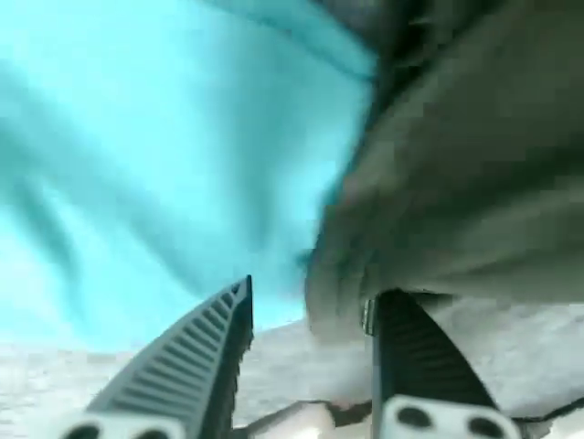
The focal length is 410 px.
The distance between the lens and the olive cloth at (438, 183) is 12.4 centimeters.
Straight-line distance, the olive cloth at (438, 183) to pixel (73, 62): 10.2 centimeters.
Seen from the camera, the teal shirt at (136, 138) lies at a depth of 11.0 centimeters.
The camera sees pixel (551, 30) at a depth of 10.7 centimeters.
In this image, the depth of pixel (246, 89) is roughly 10.7 centimeters.
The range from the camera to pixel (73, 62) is 9.6 centimeters.
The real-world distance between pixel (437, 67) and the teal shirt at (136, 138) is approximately 8.2 centimeters.
